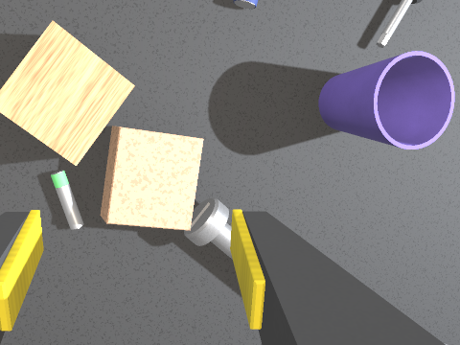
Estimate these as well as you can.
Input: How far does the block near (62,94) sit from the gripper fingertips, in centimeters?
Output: 21.2 centimeters
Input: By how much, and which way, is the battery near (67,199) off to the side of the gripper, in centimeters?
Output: Left: 6.2 centimeters
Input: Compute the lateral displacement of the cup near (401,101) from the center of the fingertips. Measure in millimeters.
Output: Right: 199 millimeters
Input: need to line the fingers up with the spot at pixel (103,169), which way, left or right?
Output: Left
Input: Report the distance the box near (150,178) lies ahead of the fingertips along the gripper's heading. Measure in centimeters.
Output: 23.5 centimeters
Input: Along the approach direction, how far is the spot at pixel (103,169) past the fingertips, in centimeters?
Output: 25.8 centimeters
